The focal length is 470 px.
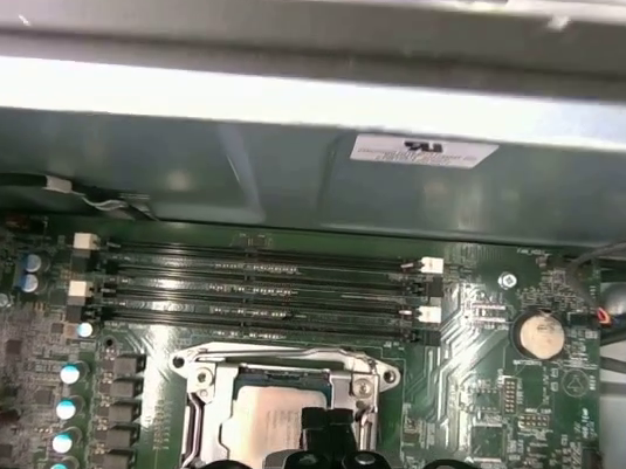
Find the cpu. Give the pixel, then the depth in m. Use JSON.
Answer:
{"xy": [266, 422], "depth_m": 0.193}

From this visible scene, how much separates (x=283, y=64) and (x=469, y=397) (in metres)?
0.186

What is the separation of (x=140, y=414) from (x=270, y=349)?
64mm

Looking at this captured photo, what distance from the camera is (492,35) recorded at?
67 millimetres

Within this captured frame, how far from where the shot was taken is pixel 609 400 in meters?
0.224

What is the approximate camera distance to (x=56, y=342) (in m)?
0.201

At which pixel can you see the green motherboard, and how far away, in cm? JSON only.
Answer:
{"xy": [487, 409], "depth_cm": 20.6}

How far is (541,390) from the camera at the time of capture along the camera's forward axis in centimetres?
20.9

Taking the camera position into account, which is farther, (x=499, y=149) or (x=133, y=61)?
(x=499, y=149)

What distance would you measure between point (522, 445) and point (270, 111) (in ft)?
0.668

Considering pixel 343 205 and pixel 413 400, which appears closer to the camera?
pixel 343 205

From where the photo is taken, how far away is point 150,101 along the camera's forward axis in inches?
2.55

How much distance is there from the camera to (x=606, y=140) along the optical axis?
0.221ft

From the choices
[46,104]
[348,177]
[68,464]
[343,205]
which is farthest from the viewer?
[68,464]

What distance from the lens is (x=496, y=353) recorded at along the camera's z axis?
21.0cm

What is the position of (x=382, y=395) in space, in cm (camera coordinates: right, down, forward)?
(3.1, 7.2, 20.5)

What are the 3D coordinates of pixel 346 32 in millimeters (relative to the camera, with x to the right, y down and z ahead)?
(5, -28, 66)

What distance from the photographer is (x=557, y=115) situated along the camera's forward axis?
0.221 feet

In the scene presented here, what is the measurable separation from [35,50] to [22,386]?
0.608ft
